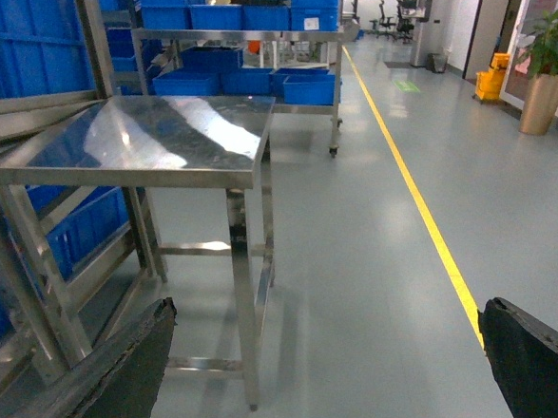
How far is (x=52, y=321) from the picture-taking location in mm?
969

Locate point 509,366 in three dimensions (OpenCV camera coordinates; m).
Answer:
(0.054, 0.037, 0.086)

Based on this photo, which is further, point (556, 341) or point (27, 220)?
point (27, 220)

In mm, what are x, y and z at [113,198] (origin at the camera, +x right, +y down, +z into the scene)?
(-658, -42, 1538)

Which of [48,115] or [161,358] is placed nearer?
[161,358]

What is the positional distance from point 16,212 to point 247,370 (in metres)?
0.672

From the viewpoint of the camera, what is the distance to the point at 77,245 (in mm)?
1308

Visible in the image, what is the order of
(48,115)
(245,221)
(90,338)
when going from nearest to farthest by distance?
1. (245,221)
2. (48,115)
3. (90,338)

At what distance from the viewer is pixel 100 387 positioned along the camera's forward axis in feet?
0.219

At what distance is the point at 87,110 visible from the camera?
3.714 ft

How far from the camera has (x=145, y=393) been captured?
8.2 centimetres

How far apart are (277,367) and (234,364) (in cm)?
25.4

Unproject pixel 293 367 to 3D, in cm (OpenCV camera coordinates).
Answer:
(4.7, 53.2, 125.5)

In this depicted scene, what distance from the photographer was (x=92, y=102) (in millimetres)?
1206

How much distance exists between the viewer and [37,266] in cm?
88.0

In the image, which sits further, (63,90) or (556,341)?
(63,90)

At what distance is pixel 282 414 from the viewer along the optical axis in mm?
1104

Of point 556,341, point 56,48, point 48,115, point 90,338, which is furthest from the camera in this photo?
point 90,338

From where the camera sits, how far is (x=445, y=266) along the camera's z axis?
1740 millimetres

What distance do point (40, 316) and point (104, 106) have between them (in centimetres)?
62.5

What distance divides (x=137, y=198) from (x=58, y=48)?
0.532m

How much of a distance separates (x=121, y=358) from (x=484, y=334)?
0.087 m

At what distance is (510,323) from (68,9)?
1.443m
